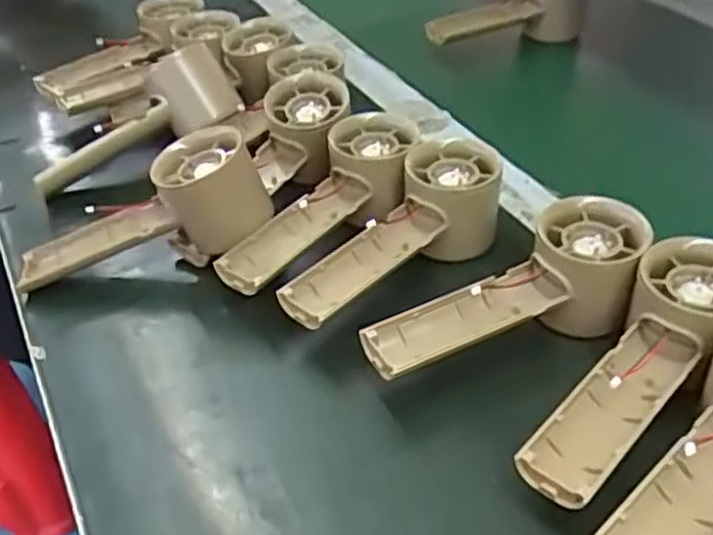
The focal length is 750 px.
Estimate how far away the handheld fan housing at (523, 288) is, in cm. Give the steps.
Opposite edges: (386, 380), (640, 212)
Real size ≈ 15.9 cm
Size in the image = sqrt((640 - 386)^2 + (380 - 212)^2) = 305 px
Distance from the camera = focal length * real size / size in the image = 750 * 15.9 / 305 = 39.1 cm
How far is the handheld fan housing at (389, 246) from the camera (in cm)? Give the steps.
Opposite edges: (486, 145), (310, 329)
Real size ≈ 14.9 cm
Size in the image = sqrt((486 - 310)^2 + (329 - 145)^2) = 255 px
Distance from the camera = focal length * real size / size in the image = 750 * 14.9 / 255 = 43.8 cm
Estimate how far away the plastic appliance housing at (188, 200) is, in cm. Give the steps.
Opposite edges: (20, 293), (242, 134)
Real size ≈ 16.6 cm
Size in the image = sqrt((242 - 20)^2 + (293 - 134)^2) = 273 px
Distance from the camera = focal length * real size / size in the image = 750 * 16.6 / 273 = 45.6 cm
